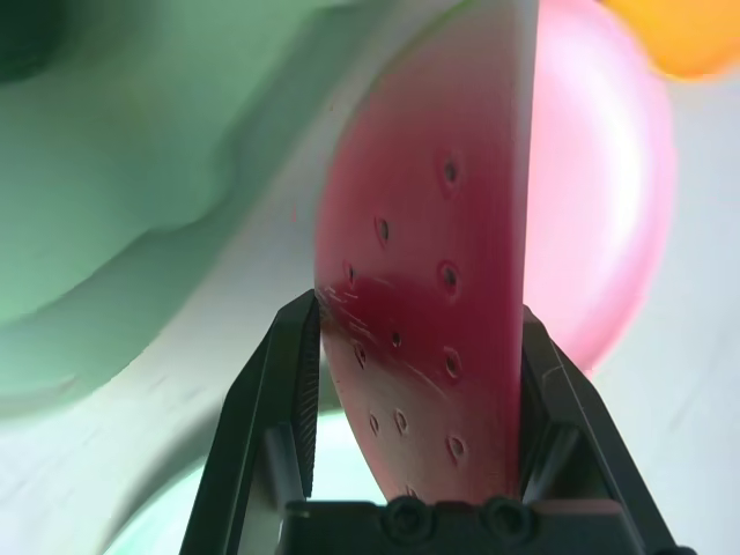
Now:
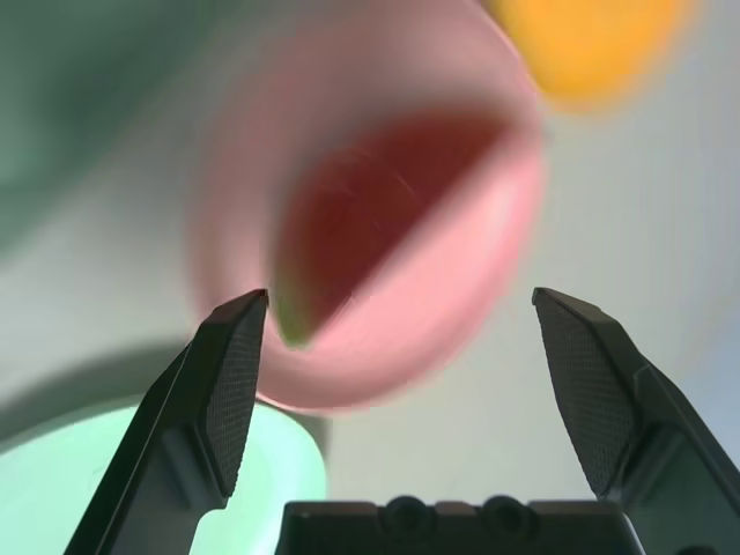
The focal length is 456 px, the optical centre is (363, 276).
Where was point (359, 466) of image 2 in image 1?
hidden
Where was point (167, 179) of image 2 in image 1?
[306, 197]
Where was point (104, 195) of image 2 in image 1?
[256, 217]
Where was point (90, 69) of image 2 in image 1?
[241, 107]
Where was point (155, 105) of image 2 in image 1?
[293, 131]
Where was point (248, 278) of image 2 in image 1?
hidden
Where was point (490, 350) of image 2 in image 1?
[634, 355]
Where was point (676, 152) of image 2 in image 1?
out of view
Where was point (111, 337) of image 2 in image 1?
hidden
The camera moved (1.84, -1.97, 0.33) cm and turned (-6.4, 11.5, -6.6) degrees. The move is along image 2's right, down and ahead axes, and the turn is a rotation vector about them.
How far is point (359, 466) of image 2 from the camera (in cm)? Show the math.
In image 1: hidden, so can't triangulate
Depth by eye ~ 28.5 cm
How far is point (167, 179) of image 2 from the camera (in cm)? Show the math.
In image 1: (306, 197)
Lens distortion: small
Without the rotation = (306, 197) rotated by (6.4, -11.5, 6.6) degrees = (220, 126)
Disparity in x = 220 - 167 = 53 px
Pixels from centre = 220 - 363 = -143 px
Depth = (focal length * move right - pixels from centre * move ahead) / disparity = (456 * 1.84 - (-143) * 0.33) / 53 = (839.04 - (-47.19)) / 53 = 886.23 / 53 = 16.7 cm
